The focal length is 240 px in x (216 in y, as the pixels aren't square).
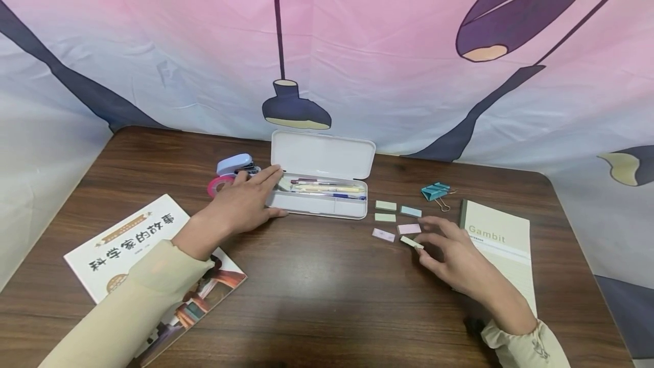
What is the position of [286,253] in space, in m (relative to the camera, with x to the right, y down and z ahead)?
(-0.085, 0.138, 0.424)

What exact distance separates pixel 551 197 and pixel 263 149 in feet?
2.181

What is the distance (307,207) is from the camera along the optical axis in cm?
46.3

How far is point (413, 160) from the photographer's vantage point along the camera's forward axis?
572 millimetres

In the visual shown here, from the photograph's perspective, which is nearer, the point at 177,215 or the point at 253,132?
the point at 177,215

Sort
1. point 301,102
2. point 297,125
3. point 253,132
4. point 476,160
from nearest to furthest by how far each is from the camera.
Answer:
point 301,102, point 297,125, point 253,132, point 476,160

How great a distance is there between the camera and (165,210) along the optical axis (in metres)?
0.425

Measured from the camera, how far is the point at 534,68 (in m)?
0.294

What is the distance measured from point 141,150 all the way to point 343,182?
0.423 meters

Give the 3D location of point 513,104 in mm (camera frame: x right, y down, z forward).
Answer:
(268, -131, 360)

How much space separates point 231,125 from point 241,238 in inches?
9.58

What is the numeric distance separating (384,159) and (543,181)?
38.2 centimetres

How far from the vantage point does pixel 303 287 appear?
40.0cm

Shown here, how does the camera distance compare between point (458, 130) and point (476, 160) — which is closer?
point (458, 130)

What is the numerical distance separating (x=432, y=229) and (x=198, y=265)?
1.250 ft

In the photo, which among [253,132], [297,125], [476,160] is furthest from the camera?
[476,160]

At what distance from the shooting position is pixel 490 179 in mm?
558

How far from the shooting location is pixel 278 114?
1.269ft

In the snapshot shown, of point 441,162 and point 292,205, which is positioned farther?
point 441,162

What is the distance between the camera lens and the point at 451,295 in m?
0.423

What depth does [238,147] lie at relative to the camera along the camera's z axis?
525mm

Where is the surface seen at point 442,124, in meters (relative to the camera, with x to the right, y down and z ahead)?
(0.184, -0.113, 0.412)

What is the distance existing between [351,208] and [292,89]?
0.861 ft
